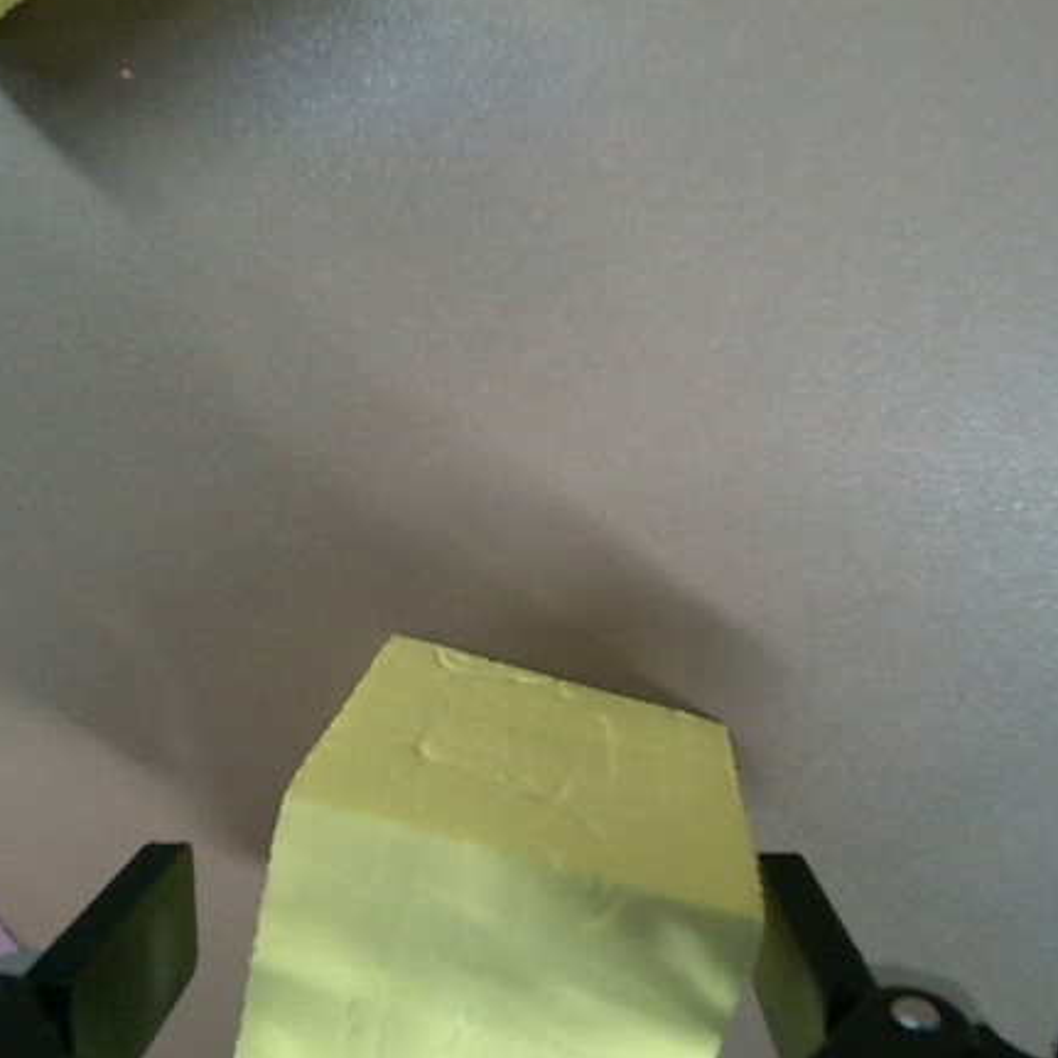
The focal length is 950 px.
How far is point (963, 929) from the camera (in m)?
0.180
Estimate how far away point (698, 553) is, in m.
0.167
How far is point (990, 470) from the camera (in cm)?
15.8
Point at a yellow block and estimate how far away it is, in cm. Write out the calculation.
Location: (514, 904)
Edges: (271, 870), (751, 960)
Size in pixels = √((751 − 271)² + (960 − 870)²) = 488 px
Actual size ≈ 6.2 cm
Depth = focal length × actual size / size in pixels = 950 × 6.2 / 488 = 12.1 cm
